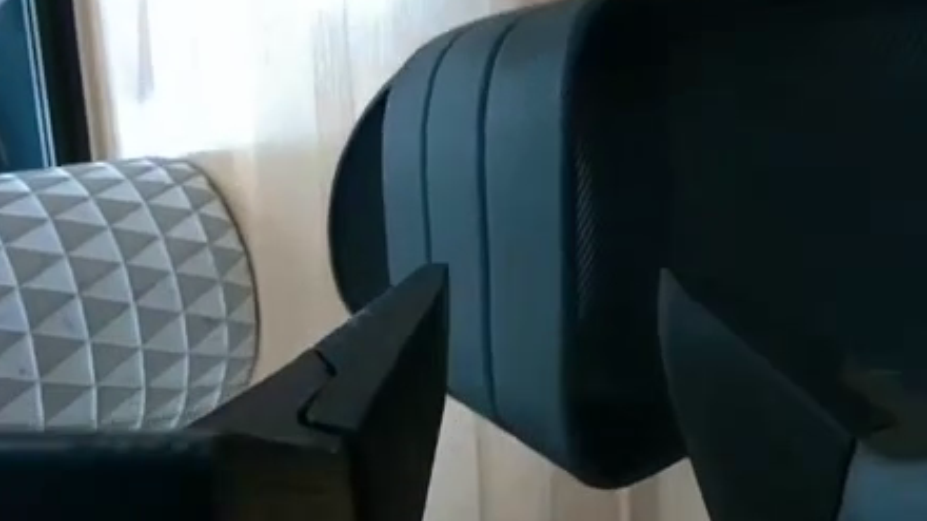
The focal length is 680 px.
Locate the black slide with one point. (816, 197)
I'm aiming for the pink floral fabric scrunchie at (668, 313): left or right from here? I don't see the pink floral fabric scrunchie anywhere in the frame.
